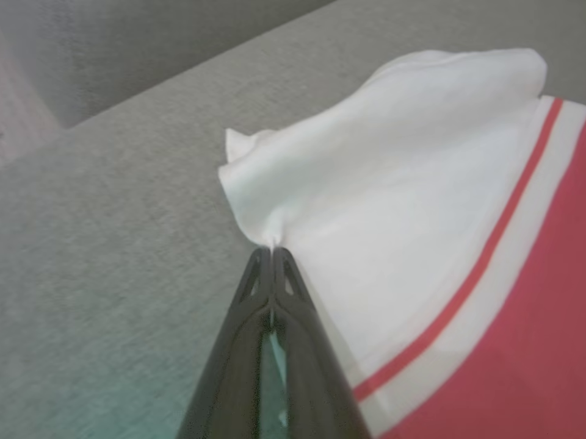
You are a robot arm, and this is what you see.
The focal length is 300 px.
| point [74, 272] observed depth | 0.10 metres |
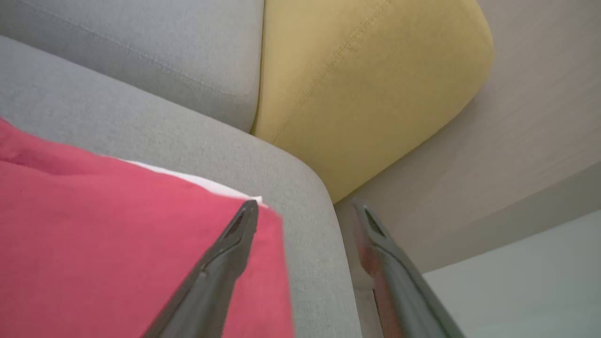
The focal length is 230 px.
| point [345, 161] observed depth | 0.50 metres |
